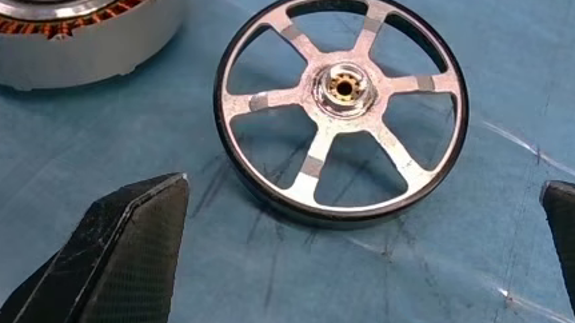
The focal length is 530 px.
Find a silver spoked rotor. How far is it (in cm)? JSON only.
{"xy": [344, 91], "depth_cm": 17.4}
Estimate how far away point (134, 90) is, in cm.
20.1
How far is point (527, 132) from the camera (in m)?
0.209
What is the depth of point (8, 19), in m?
0.179
